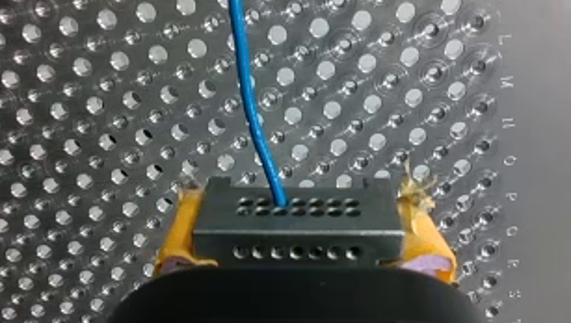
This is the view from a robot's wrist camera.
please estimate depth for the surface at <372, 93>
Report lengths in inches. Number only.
10.7

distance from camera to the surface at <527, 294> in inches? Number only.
12.0

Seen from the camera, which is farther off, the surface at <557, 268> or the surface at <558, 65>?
surface at <557, 268>

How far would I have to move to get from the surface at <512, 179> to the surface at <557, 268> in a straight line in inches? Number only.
2.4

